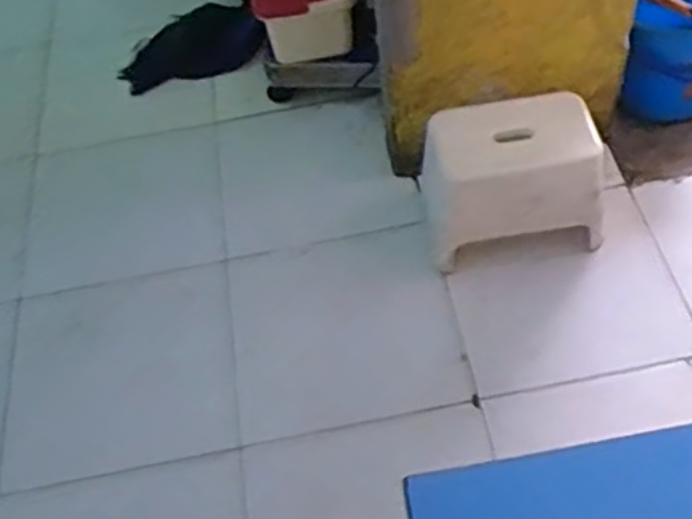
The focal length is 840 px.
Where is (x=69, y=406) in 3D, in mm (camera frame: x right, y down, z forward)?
(-499, 266, 1537)

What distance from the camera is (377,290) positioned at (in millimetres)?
1591

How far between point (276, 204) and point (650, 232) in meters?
0.758

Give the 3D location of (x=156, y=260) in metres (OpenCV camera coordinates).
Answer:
(-0.385, 0.001, 1.718)

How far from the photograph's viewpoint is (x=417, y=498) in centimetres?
53.4

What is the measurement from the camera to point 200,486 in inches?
55.27

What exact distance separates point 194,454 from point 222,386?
13.1 cm

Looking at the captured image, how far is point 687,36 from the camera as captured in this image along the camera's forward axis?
1.692 m

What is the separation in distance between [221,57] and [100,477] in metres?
1.108

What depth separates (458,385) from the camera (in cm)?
144.2

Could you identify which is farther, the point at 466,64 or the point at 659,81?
the point at 659,81

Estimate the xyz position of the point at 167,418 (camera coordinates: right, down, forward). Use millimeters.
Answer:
(-319, 284, 1509)

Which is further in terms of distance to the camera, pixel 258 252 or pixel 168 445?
pixel 258 252

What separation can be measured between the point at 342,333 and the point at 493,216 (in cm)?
35.0

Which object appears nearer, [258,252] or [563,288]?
[563,288]

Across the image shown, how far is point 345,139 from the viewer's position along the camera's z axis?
1840mm

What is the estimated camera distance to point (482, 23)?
1487 millimetres

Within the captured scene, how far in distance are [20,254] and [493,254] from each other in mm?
960

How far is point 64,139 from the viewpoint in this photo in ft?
6.618

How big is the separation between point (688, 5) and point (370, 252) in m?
0.803

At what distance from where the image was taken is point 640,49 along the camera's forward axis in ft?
5.559
